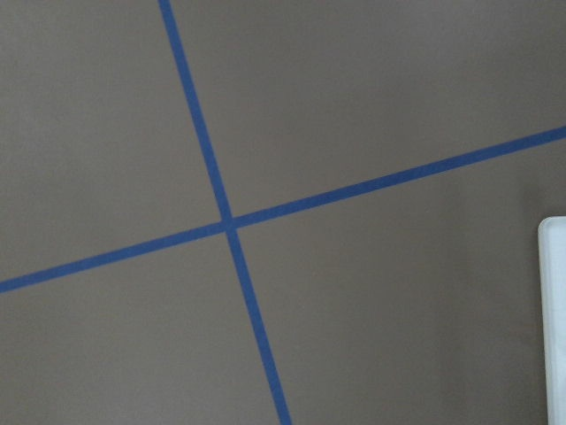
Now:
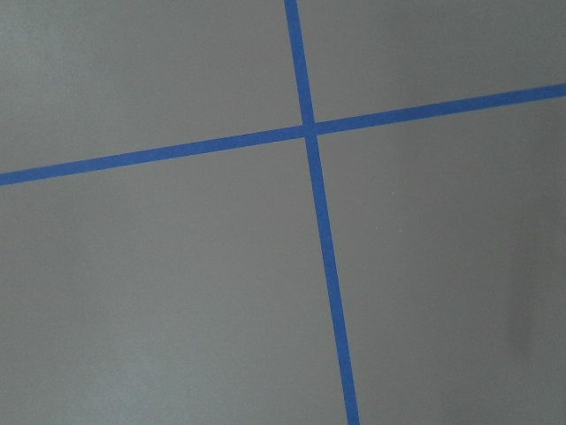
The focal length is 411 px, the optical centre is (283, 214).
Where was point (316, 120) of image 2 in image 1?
[233, 216]
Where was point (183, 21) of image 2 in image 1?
[102, 140]
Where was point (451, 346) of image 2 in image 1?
[388, 411]
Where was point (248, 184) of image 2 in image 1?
[178, 281]
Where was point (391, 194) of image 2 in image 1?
[312, 275]
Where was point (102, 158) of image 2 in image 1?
[40, 273]
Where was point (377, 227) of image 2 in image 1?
[303, 307]
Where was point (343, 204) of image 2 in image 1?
[269, 290]
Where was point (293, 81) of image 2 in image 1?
[208, 182]
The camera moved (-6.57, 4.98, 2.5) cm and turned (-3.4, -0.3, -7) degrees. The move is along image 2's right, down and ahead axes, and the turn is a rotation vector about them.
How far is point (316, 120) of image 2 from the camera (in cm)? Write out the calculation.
In image 1: (233, 216)
Lens distortion: small
With the camera's turn undone = (233, 216) rotated by (3.4, 0.3, 7) degrees = (237, 186)
Shift in x = 237 − 316 = -79 px
Pixels from centre = 237 − 283 = -46 px
Depth = (focal length × move right − pixels from centre × move ahead) / shift = (411 × (-6.57) − (-46) × 2.5) / (-79) = (-2700.27 − (-115)) / (-79) = -2585.27 / (-79) = 32.7 cm
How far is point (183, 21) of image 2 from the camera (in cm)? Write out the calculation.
In image 1: (102, 140)
Lens distortion: small
With the camera's turn undone = (102, 140) rotated by (3.4, 0.3, 7) degrees = (114, 93)
Shift in y = 93 − 21 = 72 px
Pixels from centre = 93 − 214 = -121 px
Depth = (focal length × move down − pixels from centre × move ahead) / shift = (411 × 4.98 − (-121) × 2.5) / 72 = (2046.78 − (-302.5)) / 72 = 2349.28 / 72 = 32.6 cm
